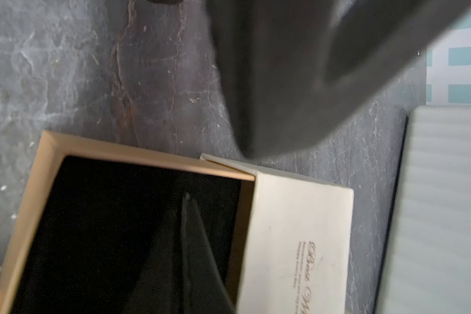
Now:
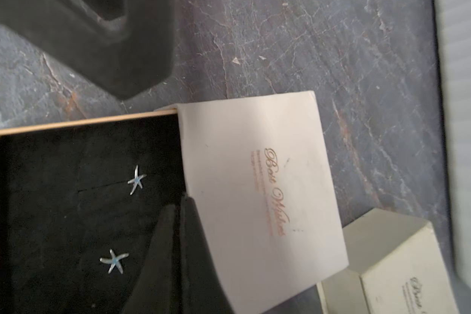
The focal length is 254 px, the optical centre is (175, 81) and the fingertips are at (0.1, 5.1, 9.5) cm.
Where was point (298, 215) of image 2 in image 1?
out of view
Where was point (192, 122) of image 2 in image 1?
[262, 196]
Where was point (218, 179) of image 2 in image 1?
[269, 266]
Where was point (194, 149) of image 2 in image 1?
[259, 227]
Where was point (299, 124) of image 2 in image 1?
[337, 221]
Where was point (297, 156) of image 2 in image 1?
[328, 256]
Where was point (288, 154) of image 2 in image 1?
[323, 252]
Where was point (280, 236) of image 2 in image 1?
out of view
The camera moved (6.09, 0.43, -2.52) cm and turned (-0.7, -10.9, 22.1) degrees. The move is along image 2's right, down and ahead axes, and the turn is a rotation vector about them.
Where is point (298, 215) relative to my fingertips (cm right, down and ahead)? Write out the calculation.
Match in image 1: out of view, so can't triangulate
Estimated depth ≈ 13.0 cm
Right of the camera ≈ 6.3 cm
Down from the camera ≈ 6.5 cm
Offset = (right, down, depth) − fingertips = (6.3, 6.5, 13.0) − (0.1, 5.1, 9.5) = (6.2, 1.4, 3.5) cm
Between the fingers? no
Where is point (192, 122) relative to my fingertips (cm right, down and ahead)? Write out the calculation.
Match in image 1: (262, 196)
Lens distortion: small
Without the rotation = (262, 196) rotated by (0.7, 10.9, -22.1) degrees = (361, 149)
Disparity in x = 361 − 192 = 169 px
Pixels from centre = 361 − 175 = 186 px
Depth = (focal length × move right − pixels from centre × move ahead) ÷ disparity = (254 × 6.09 − 186 × (-2.52)) ÷ 169 = (1546.86 − (-468.72)) ÷ 169 = 2015.58 ÷ 169 = 11.9 cm
Right of the camera = (x − centre x) × depth ÷ focal length = (192 − 175) × 11.9 ÷ 254 = 0.8 cm
Down from the camera = (y − centre y) × depth ÷ focal length = (122 − 81) × 11.9 ÷ 254 = 1.9 cm
Offset = (right, down, depth) − fingertips = (0.8, 1.9, 11.9) − (0.1, 5.1, 9.5) = (0.7, -3.2, 2.4) cm
Between the fingers? no
